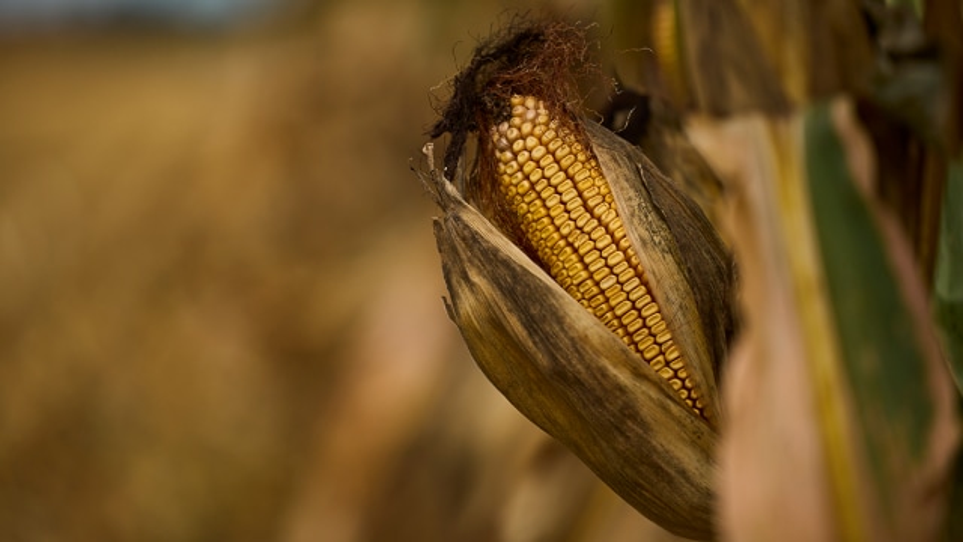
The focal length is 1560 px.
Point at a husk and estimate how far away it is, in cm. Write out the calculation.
Pixel: (595, 357)
Edges: (435, 170), (712, 532)
Span in pixels = √((712 − 435)² + (532 − 170)²) = 456 px
Physical span ≈ 18.5 cm
Depth = focal length × physical span ÷ span in pixels = 1560 × 18.5 ÷ 456 = 63.3 cm
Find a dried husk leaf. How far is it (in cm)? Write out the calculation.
Pixel: (674, 258)
Edges: (590, 122), (716, 420)
Span in pixels = √((716 − 590)² + (420 − 122)²) = 324 px
Physical span ≈ 13.5 cm
Depth = focal length × physical span ÷ span in pixels = 1560 × 13.5 ÷ 324 = 65.0 cm
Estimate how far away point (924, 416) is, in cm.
54.1
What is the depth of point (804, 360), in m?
0.55
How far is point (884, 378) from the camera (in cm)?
54.5
